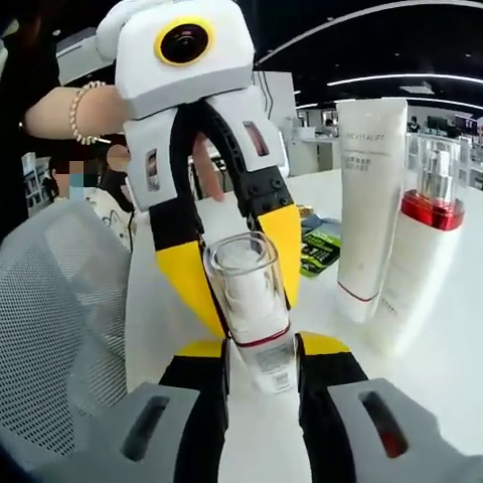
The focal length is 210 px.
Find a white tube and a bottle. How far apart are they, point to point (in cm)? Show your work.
White tube: pixel (371, 123), depth ≈ 11.0 cm
Bottle: pixel (242, 264), depth ≈ 8.0 cm
Gap across the image ≈ 11.7 cm
Depth gap = 11.0 − 8.0 = 3.0 cm
Distance = √(gap across the image² + depth gap²) = √(11.7² + 3.0²) = 12.1 cm
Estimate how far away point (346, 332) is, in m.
0.172
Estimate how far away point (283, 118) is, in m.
4.001
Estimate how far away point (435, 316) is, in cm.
15.7
